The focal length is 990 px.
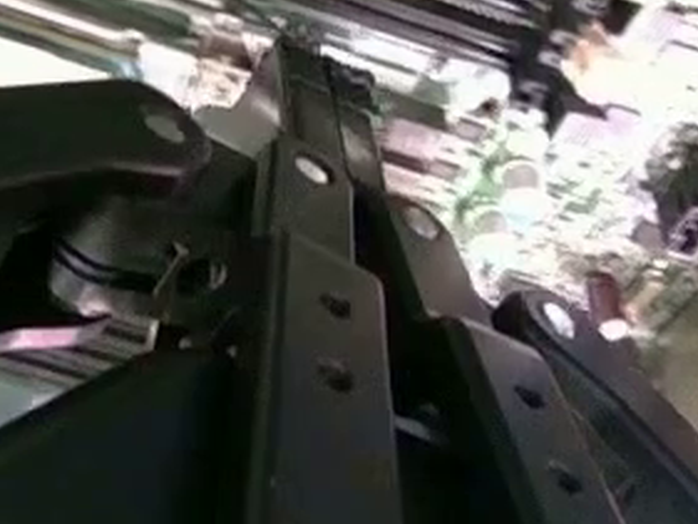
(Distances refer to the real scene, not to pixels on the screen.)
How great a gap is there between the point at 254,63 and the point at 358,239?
55 mm

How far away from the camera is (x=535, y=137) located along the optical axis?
0.178m

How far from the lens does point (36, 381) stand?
0.234 meters

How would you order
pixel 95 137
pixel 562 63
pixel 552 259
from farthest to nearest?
1. pixel 552 259
2. pixel 562 63
3. pixel 95 137

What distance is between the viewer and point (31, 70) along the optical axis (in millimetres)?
163

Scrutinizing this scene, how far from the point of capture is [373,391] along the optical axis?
84mm

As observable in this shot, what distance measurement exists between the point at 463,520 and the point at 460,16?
9.2 centimetres

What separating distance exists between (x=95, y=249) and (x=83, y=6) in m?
0.067

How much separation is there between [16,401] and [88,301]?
142 millimetres

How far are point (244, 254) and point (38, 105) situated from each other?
0.089 ft

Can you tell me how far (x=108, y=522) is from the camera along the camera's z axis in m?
0.069

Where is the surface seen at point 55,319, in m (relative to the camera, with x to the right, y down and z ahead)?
(-0.031, 0.006, 0.104)

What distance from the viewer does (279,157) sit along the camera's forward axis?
0.382ft

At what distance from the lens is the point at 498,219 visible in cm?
18.7

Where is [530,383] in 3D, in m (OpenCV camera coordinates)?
(0.017, 0.011, 0.098)

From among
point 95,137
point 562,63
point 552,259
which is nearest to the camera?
point 95,137

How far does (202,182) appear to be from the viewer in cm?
11.5

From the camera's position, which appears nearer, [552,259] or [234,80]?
[234,80]

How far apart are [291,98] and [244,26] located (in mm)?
29

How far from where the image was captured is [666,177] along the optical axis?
7.19 inches

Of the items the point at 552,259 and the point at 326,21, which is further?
the point at 552,259

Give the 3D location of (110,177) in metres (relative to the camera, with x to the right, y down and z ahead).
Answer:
(-0.025, -0.009, 0.099)
